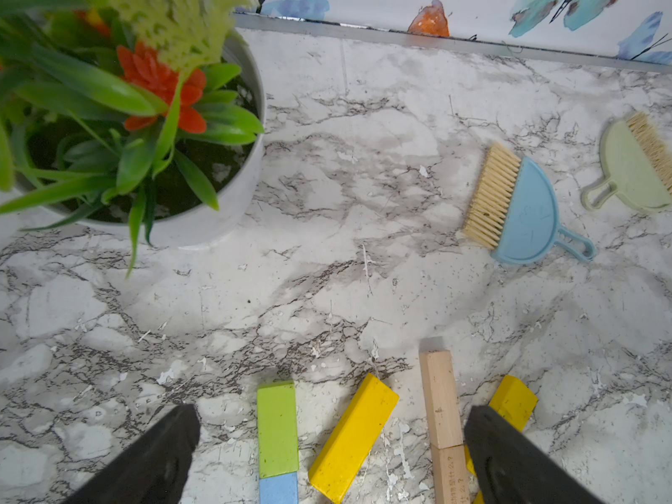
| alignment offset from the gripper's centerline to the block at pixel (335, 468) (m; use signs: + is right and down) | (0.005, 0.152) |
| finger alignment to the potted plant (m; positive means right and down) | (-0.062, -0.075) |
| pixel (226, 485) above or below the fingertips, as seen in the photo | below |
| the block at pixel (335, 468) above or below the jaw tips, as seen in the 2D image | below |
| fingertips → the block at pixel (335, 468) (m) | 0.166 |
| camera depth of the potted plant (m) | 0.101 |
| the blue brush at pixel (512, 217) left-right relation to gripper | right |
